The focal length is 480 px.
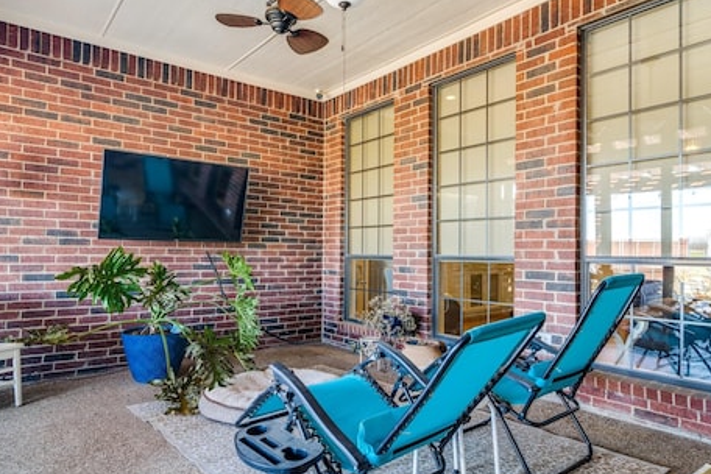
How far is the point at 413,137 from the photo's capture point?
15.2 ft

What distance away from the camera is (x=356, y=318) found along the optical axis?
17.6 feet

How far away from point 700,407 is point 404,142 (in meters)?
3.09

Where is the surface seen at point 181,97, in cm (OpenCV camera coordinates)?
(-172, -137, 475)

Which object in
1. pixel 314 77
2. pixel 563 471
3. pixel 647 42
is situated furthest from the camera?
pixel 314 77

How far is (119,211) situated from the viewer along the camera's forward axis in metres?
4.24

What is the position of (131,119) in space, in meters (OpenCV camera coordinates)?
(-2.08, -1.08, 4.45)

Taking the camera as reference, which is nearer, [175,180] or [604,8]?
[604,8]

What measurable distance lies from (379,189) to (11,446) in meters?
3.78

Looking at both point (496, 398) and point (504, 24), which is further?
point (504, 24)

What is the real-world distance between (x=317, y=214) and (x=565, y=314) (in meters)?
3.11

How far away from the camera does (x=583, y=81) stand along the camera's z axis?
3.47 m

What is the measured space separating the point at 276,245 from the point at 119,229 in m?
1.67

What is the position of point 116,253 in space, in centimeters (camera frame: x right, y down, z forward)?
(-176, 12, 349)

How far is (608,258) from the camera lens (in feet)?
10.8

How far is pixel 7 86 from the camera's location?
3844 mm

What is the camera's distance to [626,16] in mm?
3262

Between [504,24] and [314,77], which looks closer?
[504,24]

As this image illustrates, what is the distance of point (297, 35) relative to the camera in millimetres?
3115

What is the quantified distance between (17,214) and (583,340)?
4.21 metres

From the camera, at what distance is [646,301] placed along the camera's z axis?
317cm

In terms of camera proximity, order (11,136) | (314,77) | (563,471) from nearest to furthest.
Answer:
(563,471)
(11,136)
(314,77)

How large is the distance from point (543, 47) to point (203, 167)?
3.13 meters
